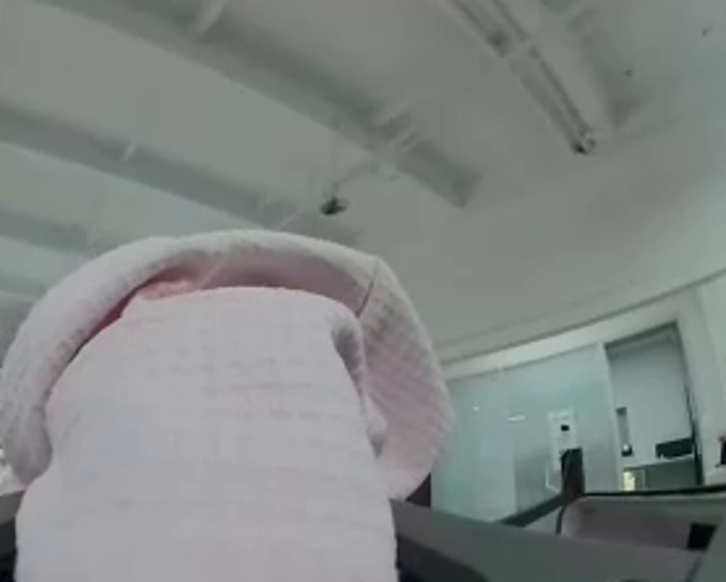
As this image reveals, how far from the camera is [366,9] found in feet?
7.080

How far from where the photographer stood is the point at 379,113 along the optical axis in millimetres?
2967

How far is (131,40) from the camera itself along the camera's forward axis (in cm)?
193.5

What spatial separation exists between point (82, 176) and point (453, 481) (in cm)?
563.4

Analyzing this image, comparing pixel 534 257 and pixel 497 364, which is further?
pixel 497 364

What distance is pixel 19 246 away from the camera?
320.9 centimetres

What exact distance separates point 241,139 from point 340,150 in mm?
835

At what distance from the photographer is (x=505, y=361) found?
5322mm

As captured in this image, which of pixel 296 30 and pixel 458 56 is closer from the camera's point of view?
pixel 296 30

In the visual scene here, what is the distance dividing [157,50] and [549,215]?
11.537 ft

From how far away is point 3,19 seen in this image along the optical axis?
142.9cm

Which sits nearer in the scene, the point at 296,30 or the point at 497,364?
the point at 296,30

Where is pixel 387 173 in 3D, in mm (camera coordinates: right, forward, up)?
(246, 3549, 1014)

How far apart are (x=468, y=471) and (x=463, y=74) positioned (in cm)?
446.9

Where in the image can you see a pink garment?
(205, 468)

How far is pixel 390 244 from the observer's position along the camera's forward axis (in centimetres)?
478.4

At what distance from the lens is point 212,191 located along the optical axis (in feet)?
11.464

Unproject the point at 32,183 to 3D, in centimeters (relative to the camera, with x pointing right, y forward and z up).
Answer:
(-300.6, 274.3, 108.7)
